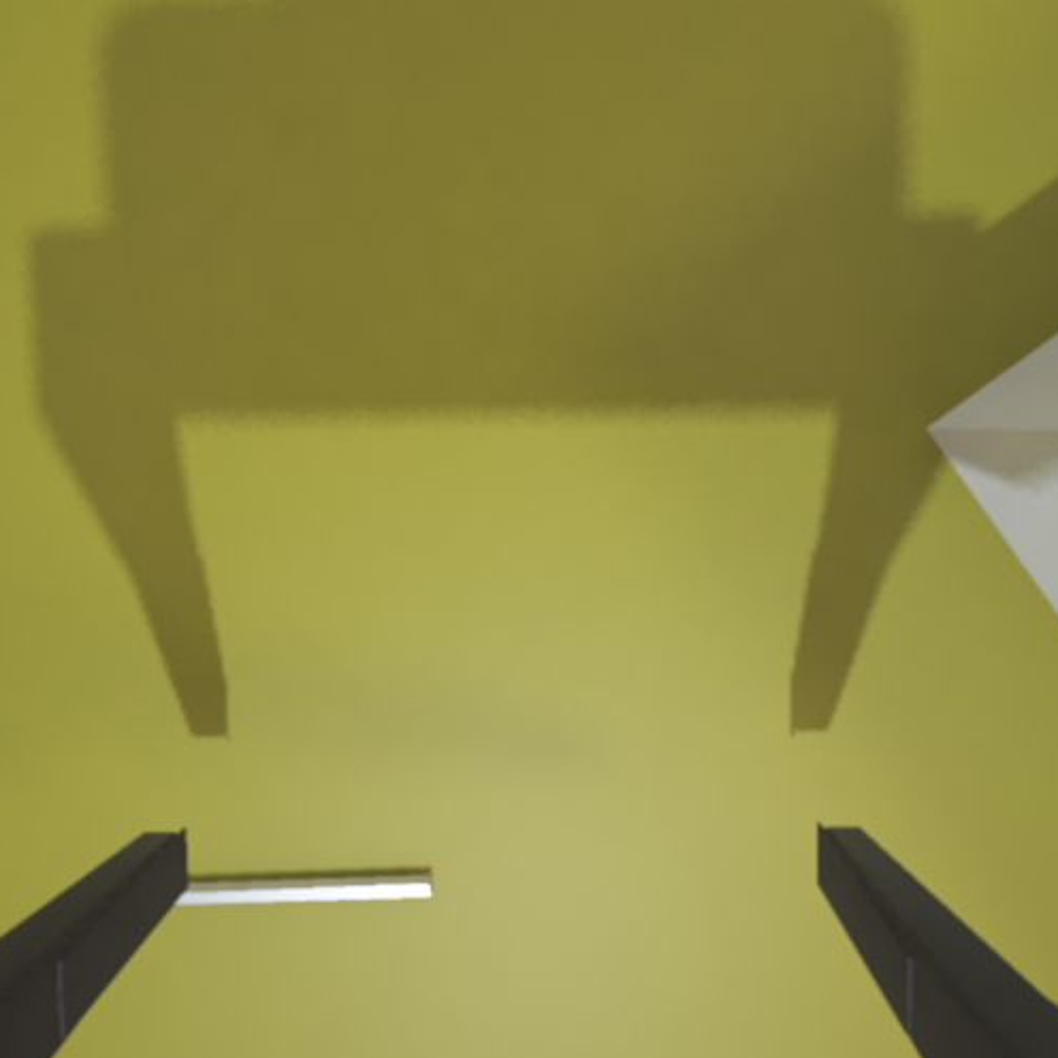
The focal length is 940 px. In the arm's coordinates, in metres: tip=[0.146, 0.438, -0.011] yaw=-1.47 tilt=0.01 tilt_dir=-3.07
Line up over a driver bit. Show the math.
Driver bit: at (308, 890)
Where the gripper would land: (508, 789)
Error right in the picture ≈ -0.040 m
Error up in the picture ≈ -0.018 m
Picture right, in the arm's axes = (cos(yaw), sin(yaw)) = (cos(-1.47), sin(-1.47)) = (0.101, -0.995)
Picture up, in the arm's axes = (-sin(yaw), cos(yaw)) = (0.995, 0.101)
Move = error right × picture right + error up × picture up = -0.040 × (0.101, -0.995) + (-0.018) × (0.995, 0.101) = (-0.022, 0.038) m
New position = tip + move = (0.146, 0.438) + (-0.022, 0.038) = (0.124, 0.476) m
Distance to move = √((-0.022)² + 0.038²) = 0.044 m
Lined up before moving (within 0.02 m)? 0.044 ≥ 0.02, so no
